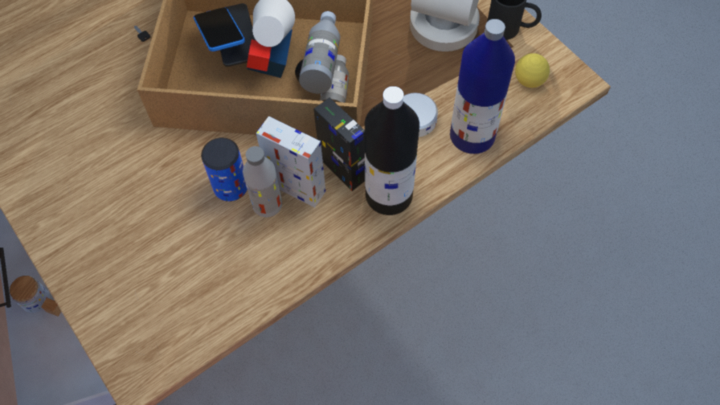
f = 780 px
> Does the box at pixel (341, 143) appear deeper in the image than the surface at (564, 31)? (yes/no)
No
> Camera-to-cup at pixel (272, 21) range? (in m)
~1.41 metres
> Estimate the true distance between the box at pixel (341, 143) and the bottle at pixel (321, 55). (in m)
~0.21 metres
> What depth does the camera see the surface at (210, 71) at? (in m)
~1.57 metres
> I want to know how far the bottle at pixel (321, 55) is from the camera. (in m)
~1.44 metres
